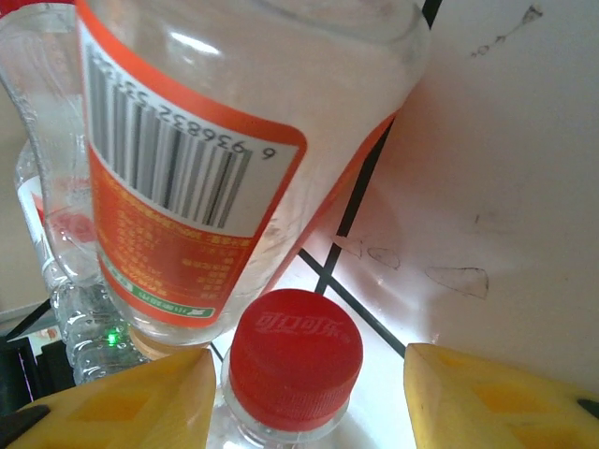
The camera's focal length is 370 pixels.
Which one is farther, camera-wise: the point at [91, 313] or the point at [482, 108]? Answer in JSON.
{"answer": "point at [91, 313]"}

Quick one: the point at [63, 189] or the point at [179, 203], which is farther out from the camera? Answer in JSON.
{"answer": "point at [63, 189]"}

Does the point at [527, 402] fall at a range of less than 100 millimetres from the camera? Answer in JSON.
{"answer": true}

